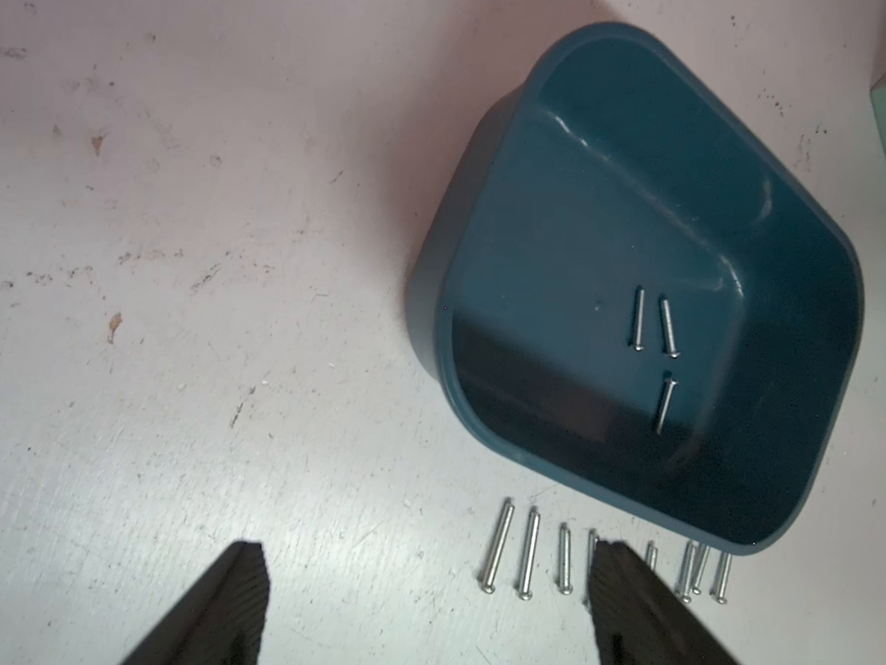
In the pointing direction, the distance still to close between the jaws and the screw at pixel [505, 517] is 12.3cm.
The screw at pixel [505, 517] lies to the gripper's right.
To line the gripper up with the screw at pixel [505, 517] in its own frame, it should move 4.4cm to the right and 13.3cm down.
